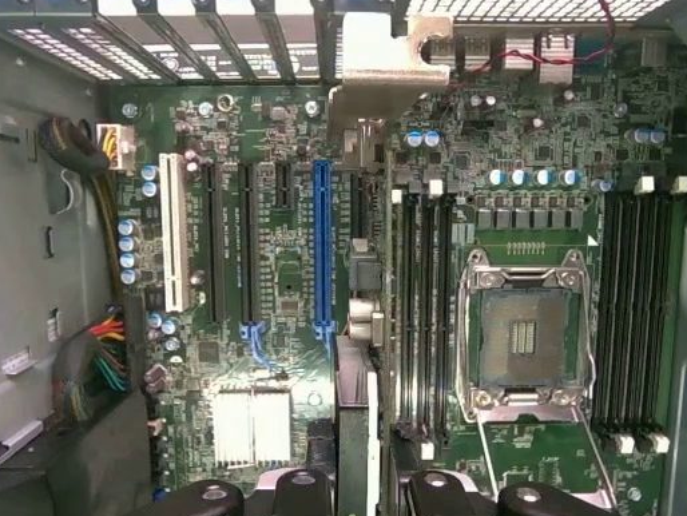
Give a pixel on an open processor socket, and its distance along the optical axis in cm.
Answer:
(523, 334), 30.5 cm

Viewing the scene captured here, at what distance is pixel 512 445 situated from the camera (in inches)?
12.30

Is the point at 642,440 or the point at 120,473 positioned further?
the point at 642,440

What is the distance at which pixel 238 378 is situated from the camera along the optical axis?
0.999 ft

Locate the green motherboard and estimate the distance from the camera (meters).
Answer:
[285, 280], 0.300 meters

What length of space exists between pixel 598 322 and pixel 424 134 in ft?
0.487

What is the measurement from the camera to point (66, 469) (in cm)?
20.2

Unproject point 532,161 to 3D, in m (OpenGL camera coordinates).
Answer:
(0.106, 0.054, -0.296)

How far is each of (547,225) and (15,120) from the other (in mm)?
266

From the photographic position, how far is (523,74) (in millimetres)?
275

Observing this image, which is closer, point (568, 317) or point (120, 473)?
point (120, 473)

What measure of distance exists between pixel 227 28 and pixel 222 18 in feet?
0.041

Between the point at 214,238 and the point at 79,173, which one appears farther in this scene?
the point at 214,238

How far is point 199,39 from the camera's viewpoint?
214 millimetres

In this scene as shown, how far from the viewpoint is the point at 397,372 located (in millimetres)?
303

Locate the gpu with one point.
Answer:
(356, 480)

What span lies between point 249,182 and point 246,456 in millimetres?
159

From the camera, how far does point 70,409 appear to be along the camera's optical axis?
0.765ft

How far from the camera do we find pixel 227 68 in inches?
10.36

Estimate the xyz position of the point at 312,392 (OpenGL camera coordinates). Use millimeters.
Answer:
(-18, -79, -305)
